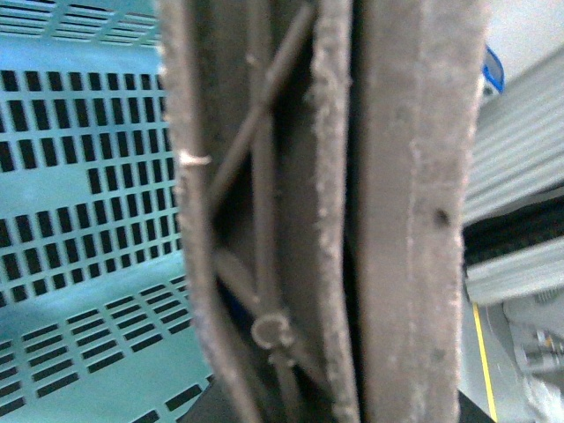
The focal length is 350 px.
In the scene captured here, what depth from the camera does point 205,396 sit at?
5.9cm

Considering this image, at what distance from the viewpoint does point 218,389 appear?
0.194ft
